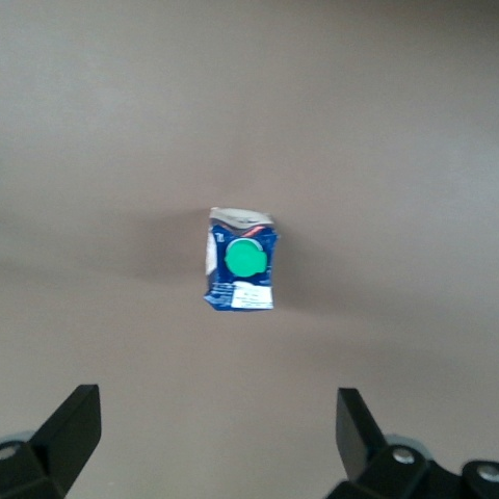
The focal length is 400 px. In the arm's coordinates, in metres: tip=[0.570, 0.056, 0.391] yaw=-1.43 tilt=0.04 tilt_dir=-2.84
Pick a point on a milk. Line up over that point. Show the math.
Milk: at (240, 272)
Going straight down, the gripper lands at: (233, 285)
Offset right in the image ≈ 0.007 m
Offset up in the image ≈ 0.011 m
Image right, in the arm's axes = (cos(yaw), sin(yaw)) = (cos(-1.43), sin(-1.43)) = (0.140, -0.990)
Image up, in the arm's axes = (-sin(yaw), cos(yaw)) = (0.990, 0.140)
Move = offset right × image right + offset up × image up = 0.007 × (0.140, -0.990) + 0.011 × (0.990, 0.140) = (0.012, -0.005) m
Target = tip + move = (0.570, 0.056) + (0.012, -0.005) = (0.582, 0.051) m
Length of the move = √(0.012² + (-0.005)²) = 0.013 m
Lined up before moving (within 0.02 m)? 0.013 < 0.02, so yes
